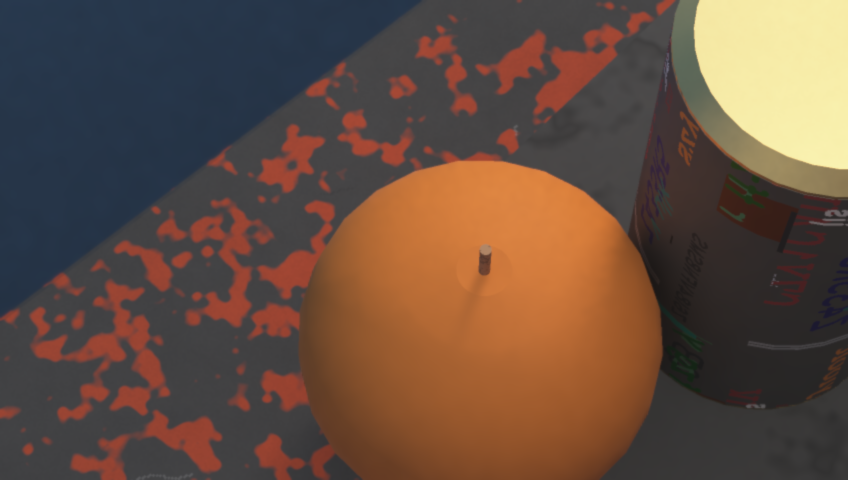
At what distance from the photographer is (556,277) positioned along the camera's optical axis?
1.382 ft

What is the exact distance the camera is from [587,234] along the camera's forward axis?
431 mm

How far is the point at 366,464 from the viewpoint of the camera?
17.09 inches

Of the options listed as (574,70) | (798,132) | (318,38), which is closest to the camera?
(798,132)

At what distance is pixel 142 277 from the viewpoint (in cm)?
50.5

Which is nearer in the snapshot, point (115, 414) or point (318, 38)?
point (115, 414)

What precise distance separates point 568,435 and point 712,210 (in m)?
0.06

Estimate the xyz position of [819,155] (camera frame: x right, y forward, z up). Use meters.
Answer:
(0.076, 0.381, 0.016)

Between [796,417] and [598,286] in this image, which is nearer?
[598,286]

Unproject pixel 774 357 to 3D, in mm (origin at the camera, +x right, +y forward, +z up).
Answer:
(80, 454, -27)

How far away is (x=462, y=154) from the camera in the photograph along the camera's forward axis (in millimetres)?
521

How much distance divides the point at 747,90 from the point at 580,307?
0.06 m

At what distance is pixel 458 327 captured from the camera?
0.42 m

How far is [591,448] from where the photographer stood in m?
0.43

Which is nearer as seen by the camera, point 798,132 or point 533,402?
point 798,132

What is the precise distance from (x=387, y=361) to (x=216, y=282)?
0.10 m

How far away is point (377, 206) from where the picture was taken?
1.444ft

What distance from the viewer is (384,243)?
16.87 inches

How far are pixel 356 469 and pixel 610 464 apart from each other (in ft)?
0.19

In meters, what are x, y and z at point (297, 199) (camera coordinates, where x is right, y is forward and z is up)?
(-0.033, 0.515, 0.011)

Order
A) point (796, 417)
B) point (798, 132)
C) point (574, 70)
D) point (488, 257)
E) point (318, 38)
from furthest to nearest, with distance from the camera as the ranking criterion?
point (318, 38) → point (574, 70) → point (796, 417) → point (488, 257) → point (798, 132)

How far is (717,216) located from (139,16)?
72.0 cm

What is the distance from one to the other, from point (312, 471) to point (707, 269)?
0.12 metres
